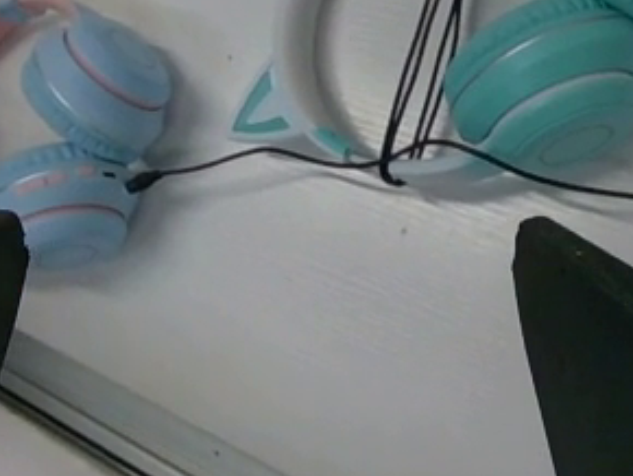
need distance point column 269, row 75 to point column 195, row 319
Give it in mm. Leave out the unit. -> 142
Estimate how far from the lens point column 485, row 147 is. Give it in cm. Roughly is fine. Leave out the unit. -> 36
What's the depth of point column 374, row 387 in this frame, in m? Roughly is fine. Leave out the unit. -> 0.44
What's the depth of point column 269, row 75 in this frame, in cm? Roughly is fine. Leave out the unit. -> 45
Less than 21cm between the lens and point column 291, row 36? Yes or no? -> no
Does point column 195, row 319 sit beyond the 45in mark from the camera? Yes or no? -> no
